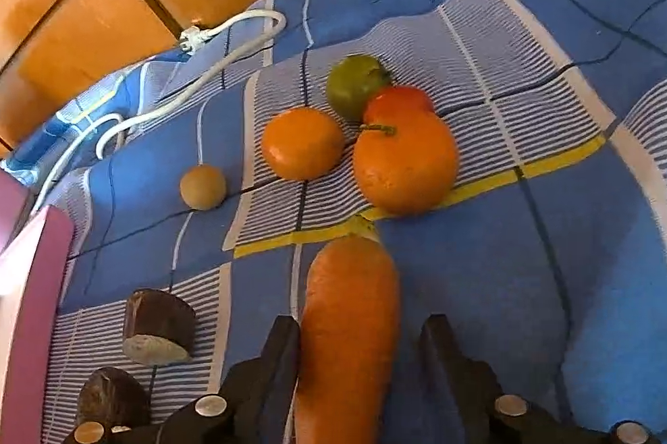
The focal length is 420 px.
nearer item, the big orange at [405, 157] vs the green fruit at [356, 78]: the big orange
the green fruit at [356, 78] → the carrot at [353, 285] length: 10.9 centimetres
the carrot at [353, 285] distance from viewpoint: 11.8 centimetres
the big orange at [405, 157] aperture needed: 3.7 centimetres
